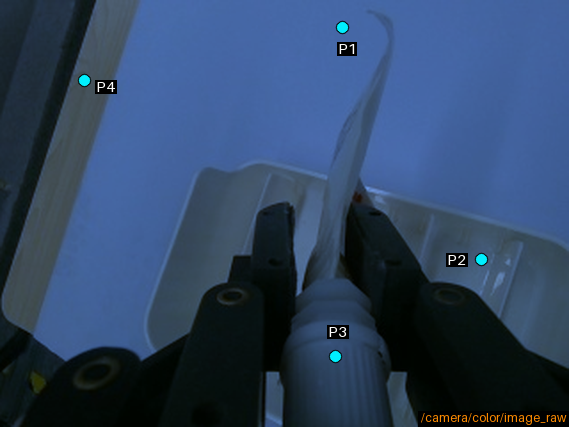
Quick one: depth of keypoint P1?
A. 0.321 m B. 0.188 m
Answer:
A.
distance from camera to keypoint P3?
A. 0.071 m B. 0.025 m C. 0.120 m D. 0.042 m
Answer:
A.
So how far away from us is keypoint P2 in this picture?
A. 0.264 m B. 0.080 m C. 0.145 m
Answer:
A.
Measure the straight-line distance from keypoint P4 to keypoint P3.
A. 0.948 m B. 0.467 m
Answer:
B.
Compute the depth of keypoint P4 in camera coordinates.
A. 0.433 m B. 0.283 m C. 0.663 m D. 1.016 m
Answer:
A.
